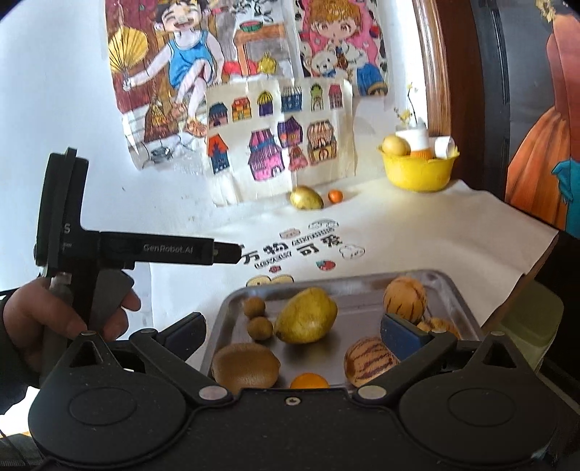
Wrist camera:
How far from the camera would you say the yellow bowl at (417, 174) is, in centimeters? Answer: Around 54.3 centimeters.
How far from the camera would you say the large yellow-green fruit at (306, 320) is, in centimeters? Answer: Around 26.4 centimeters.
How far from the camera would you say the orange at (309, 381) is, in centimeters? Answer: Around 21.3 centimeters.
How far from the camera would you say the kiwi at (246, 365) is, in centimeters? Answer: Around 22.5 centimeters.
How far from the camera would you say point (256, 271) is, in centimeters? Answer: Around 42.2 centimeters.
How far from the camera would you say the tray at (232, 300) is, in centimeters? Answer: Around 35.2 centimeters.
